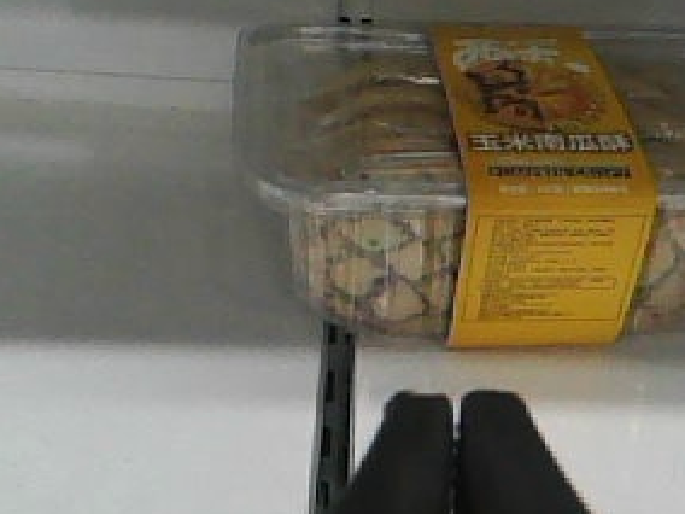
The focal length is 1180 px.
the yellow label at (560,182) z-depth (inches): 18
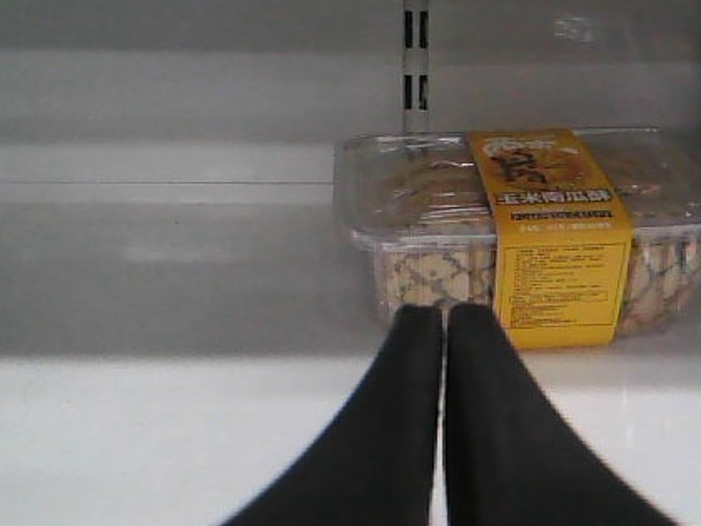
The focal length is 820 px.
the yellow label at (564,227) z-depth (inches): 17
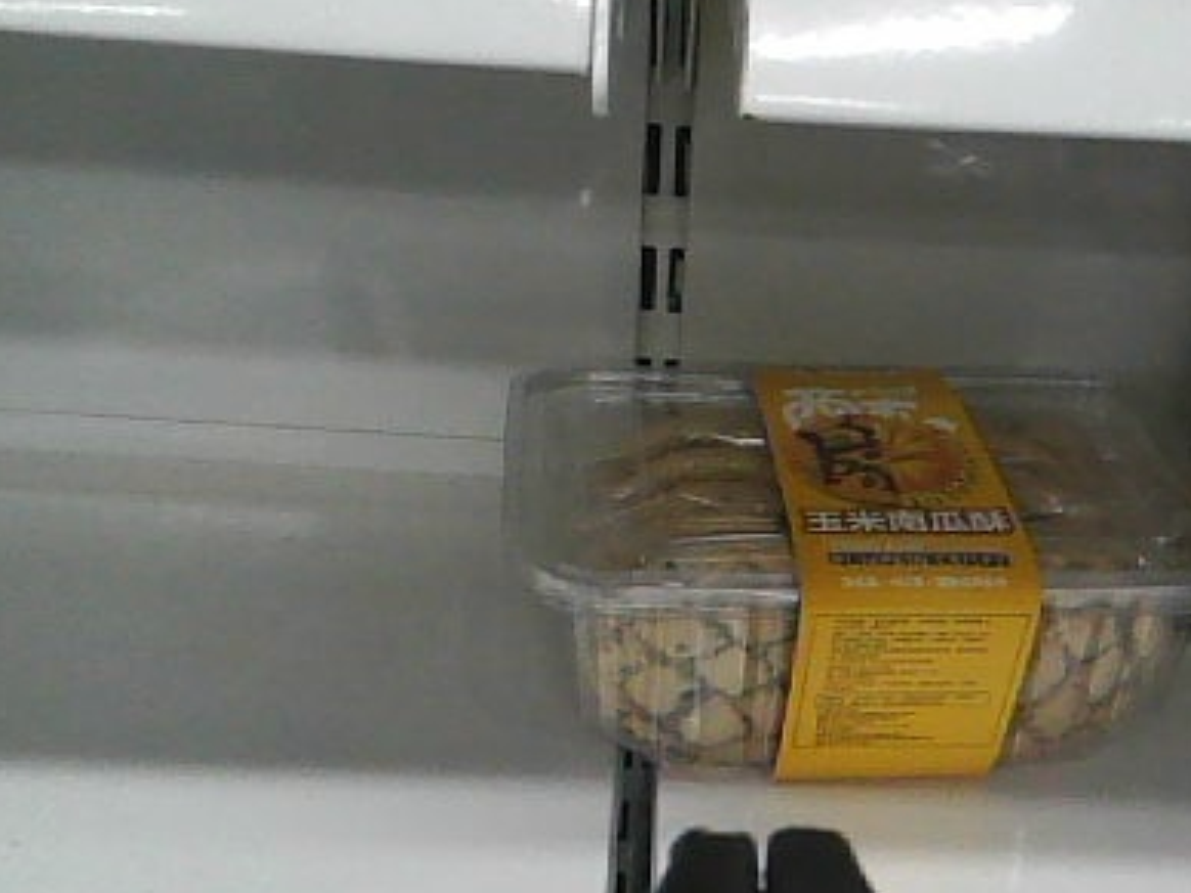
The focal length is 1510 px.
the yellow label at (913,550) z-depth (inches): 18
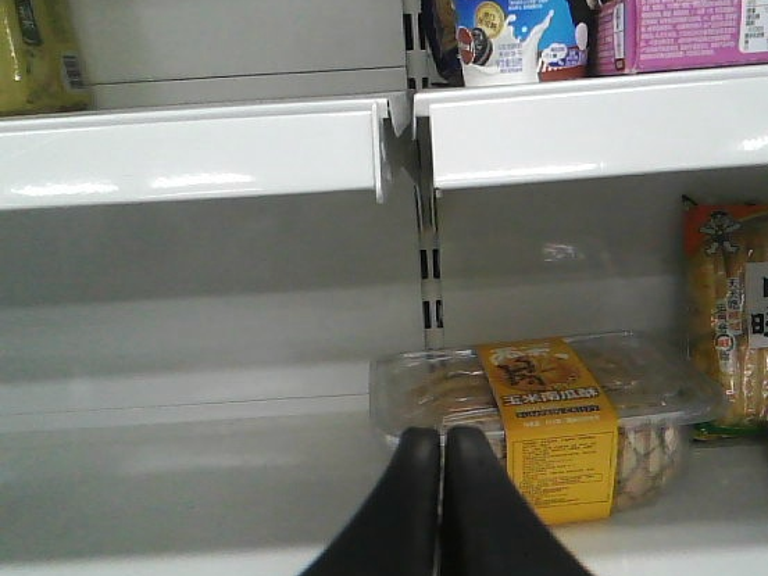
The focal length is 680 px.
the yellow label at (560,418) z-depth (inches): 17
